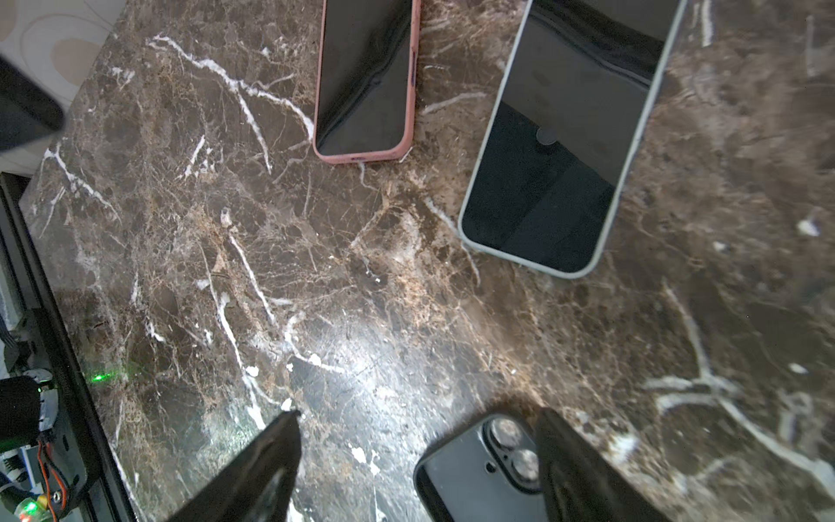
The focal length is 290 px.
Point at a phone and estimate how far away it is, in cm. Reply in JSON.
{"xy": [581, 82], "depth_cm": 15.3}
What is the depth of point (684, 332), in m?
0.138
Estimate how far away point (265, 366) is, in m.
0.218
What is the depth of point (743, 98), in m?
0.138
